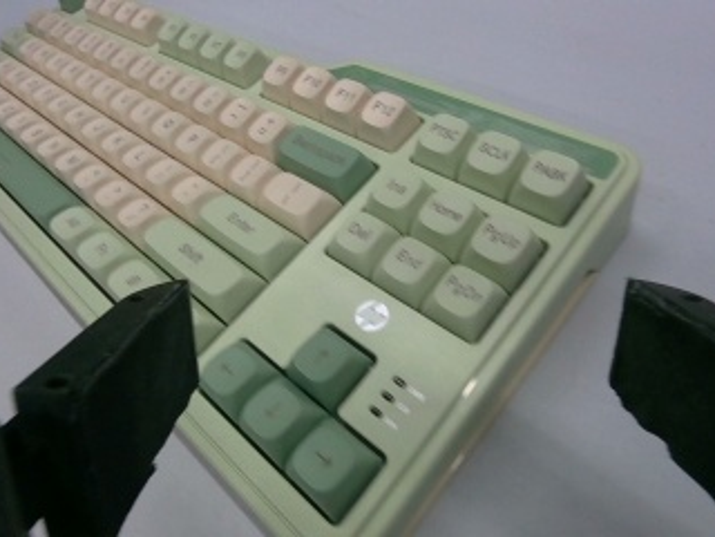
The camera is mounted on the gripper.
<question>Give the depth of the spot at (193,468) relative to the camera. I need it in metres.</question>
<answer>I'd say 0.148 metres.</answer>
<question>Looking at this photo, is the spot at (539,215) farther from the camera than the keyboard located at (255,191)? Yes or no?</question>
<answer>no</answer>
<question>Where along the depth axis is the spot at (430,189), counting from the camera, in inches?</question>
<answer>Roughly 6.1 inches from the viewpoint.</answer>
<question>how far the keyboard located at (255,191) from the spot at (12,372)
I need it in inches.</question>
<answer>My estimate is 4.6 inches.</answer>
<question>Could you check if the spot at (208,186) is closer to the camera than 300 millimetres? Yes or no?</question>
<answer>yes</answer>
